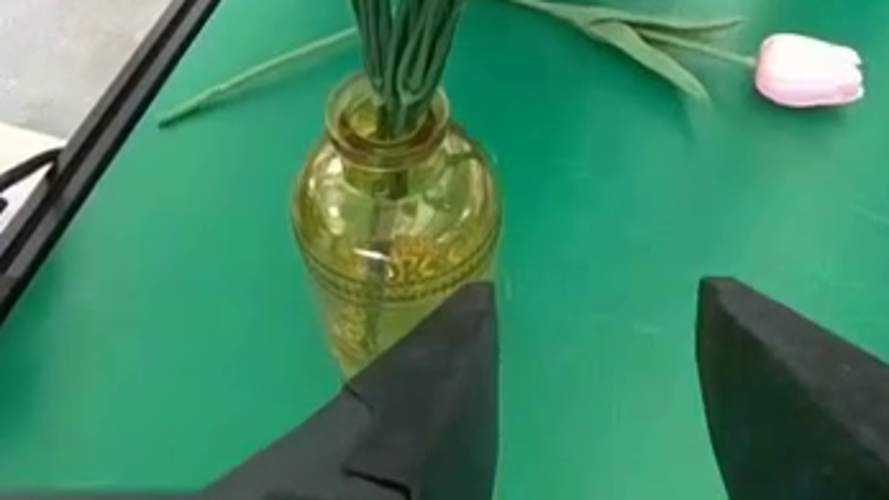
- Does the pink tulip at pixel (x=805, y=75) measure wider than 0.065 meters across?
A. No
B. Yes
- A. No
